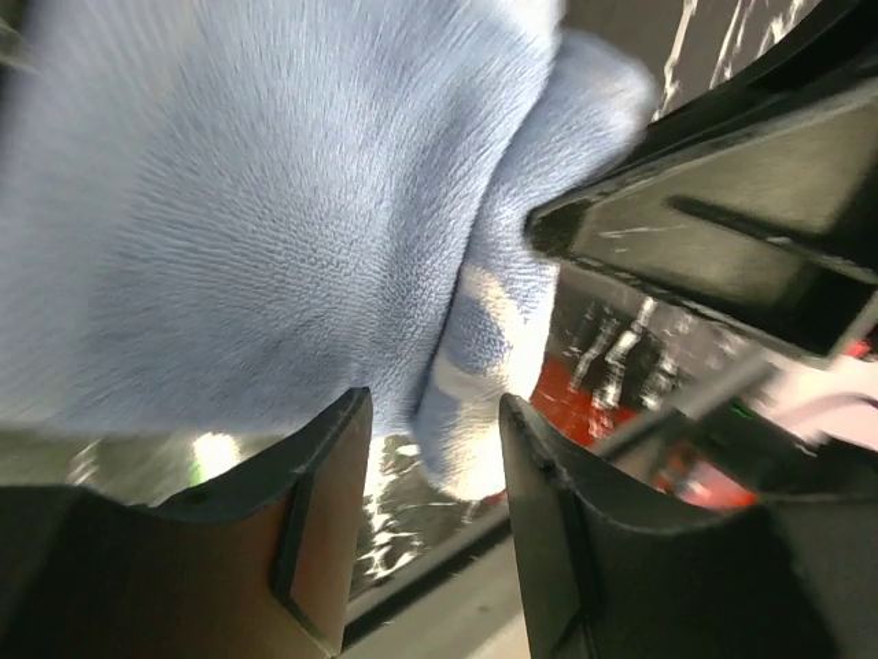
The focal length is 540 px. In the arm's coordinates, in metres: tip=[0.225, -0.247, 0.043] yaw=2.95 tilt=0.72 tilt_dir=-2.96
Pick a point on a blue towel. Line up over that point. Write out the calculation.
Blue towel: at (266, 199)
Going straight down, the gripper lands at: (398, 372)
Error right in the picture ~ -0.025 m
Error up in the picture ~ 0.056 m
Picture right, in the arm's axes = (cos(yaw), sin(yaw)) = (cos(2.95), sin(2.95)) = (-0.982, 0.190)
Picture up, in the arm's axes = (-sin(yaw), cos(yaw)) = (-0.190, -0.982)
Move = error right * picture right + error up * picture up = -0.025 * (-0.982, 0.190) + 0.056 * (-0.190, -0.982) = (0.014, -0.060) m
Goal = tip + move = (0.225, -0.247) + (0.014, -0.060) = (0.239, -0.307) m
Length of the move = sqrt(0.014**2 + (-0.060)**2) = 0.062 m
Lined up already (within 0.02 m)? 0.062 >= 0.02, so no
